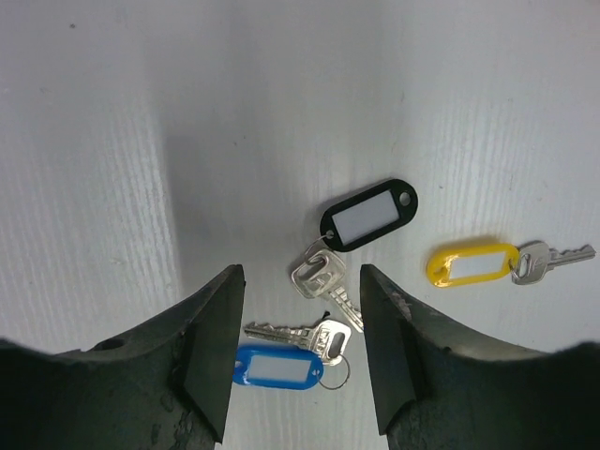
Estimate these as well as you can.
Input: Is the gripper located right or left of the yellow-tagged key in the camera view?
Output: left
Input: Would a person carrying the blue tag over to the yellow-tagged key have to move it toward the right or the left side of the photo?
Output: right
Input: Starting at the yellow-tagged key in the picture, would you move down or up to reach the blue tag?
Output: down
